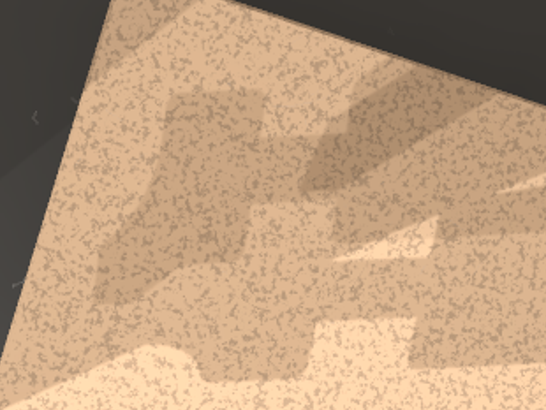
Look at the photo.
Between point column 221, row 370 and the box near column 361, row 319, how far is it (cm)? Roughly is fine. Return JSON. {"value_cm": 3}
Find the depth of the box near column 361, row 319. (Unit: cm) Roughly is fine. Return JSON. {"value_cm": 15}
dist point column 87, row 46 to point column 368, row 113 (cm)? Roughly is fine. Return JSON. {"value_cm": 6}
